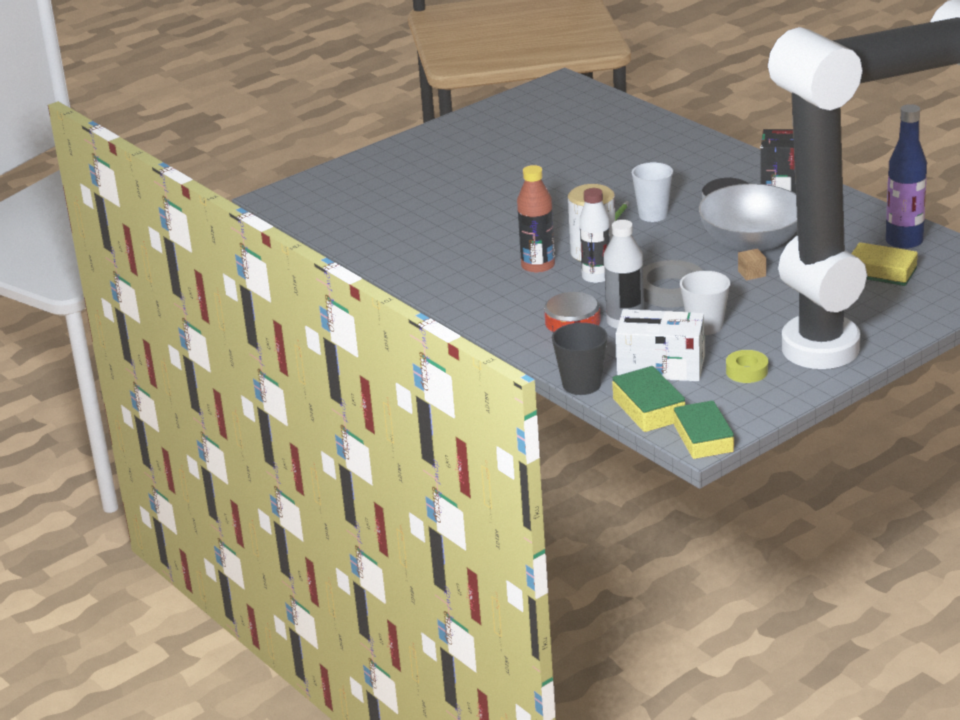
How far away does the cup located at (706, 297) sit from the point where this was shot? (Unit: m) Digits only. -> 3.10
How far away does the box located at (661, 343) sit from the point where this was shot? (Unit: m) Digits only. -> 3.02
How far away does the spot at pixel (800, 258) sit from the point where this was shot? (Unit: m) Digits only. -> 2.99
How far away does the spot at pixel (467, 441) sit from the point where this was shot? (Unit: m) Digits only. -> 2.69
